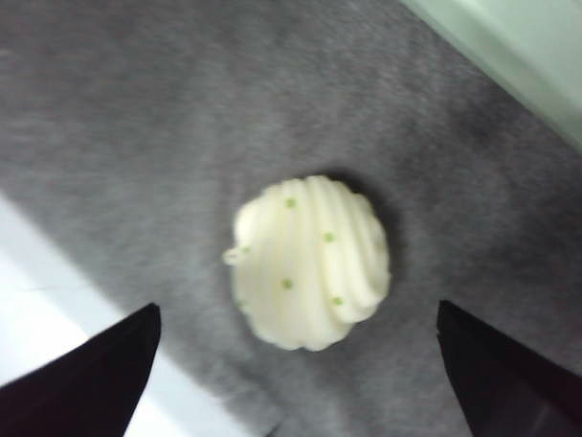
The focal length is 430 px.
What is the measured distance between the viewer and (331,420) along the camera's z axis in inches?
6.42

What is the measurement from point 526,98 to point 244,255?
0.304ft

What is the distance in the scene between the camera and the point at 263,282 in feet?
0.446

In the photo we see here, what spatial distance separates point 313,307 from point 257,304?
18mm

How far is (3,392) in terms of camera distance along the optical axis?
7.9 cm

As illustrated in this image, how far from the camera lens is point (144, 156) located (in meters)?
0.166

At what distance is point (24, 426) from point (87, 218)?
0.112 meters

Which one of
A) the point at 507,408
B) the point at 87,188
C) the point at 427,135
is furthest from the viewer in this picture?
the point at 87,188

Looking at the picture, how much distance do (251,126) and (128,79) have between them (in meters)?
0.051

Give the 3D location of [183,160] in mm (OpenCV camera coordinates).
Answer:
(-41, -22, 164)

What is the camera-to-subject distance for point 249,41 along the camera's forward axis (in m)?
0.157

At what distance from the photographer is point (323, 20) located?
152 millimetres

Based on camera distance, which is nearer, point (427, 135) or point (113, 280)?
point (427, 135)

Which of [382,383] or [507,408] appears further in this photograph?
[382,383]

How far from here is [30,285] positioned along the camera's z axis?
17.8cm

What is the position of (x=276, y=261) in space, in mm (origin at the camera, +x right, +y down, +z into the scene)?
(-5, 13, 135)

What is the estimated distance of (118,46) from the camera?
16.5cm

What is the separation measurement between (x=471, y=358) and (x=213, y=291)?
0.097 meters

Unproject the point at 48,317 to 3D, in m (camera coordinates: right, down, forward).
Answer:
(-0.098, 0.040, 0.177)

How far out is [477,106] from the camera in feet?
0.480

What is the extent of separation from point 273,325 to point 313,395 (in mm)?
45

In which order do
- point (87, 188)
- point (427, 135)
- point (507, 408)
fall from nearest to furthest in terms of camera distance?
point (507, 408)
point (427, 135)
point (87, 188)

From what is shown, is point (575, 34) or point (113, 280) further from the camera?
point (113, 280)
